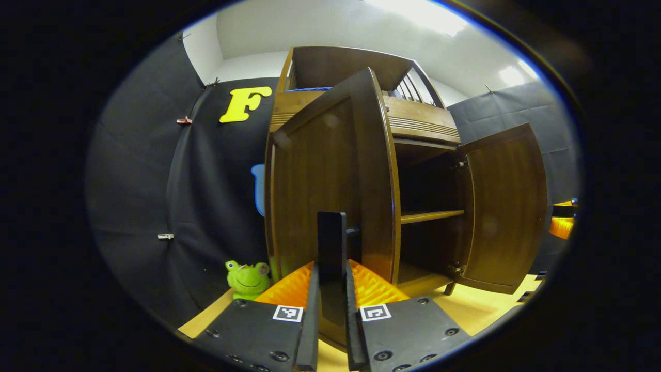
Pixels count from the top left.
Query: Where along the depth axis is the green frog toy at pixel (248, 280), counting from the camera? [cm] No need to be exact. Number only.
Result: 40
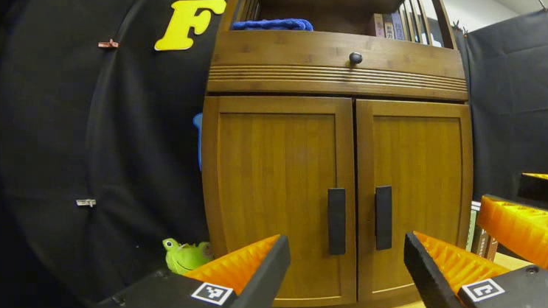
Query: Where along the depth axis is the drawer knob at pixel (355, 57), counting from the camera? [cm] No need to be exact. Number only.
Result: 39
